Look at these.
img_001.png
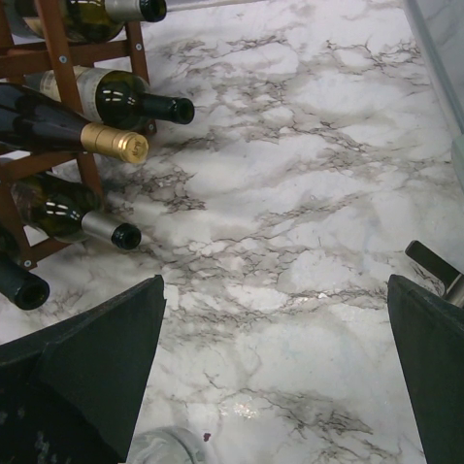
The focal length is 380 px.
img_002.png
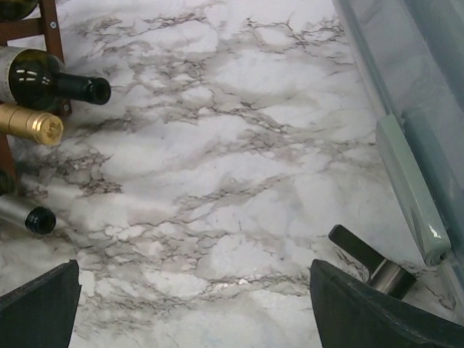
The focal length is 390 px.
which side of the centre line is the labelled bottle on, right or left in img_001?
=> Left.
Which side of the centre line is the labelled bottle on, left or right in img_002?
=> Left.
